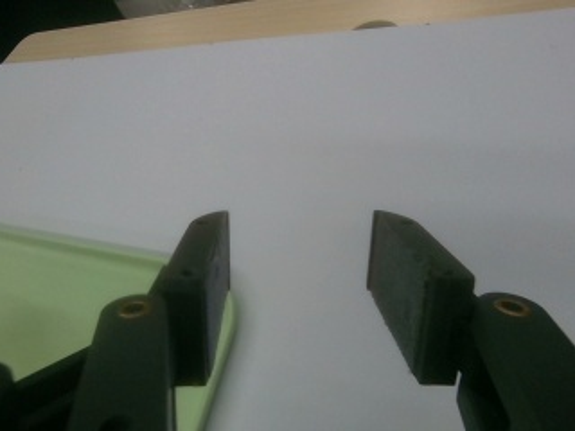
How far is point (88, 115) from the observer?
15.71 inches

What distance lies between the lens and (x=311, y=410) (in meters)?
0.204

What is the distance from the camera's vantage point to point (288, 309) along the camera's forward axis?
0.772 feet

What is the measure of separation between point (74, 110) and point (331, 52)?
0.922 ft

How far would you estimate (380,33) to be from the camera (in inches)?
13.31

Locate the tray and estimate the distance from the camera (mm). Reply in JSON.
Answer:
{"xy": [56, 279], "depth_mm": 293}

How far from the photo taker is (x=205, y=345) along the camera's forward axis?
0.071 m

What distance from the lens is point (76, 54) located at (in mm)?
512

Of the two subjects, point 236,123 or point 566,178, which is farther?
point 236,123

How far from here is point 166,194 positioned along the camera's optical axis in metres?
0.310

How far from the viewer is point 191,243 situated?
0.278 ft

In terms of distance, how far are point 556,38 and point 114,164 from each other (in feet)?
1.183

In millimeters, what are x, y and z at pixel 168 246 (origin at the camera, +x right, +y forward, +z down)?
(-88, 283, 23)

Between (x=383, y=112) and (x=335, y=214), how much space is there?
91mm

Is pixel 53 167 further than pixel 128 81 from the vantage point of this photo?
No

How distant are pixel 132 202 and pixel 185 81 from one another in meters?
0.139

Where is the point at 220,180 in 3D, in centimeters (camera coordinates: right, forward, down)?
(-5.3, 30.2, -2.7)

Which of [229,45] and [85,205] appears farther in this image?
[229,45]
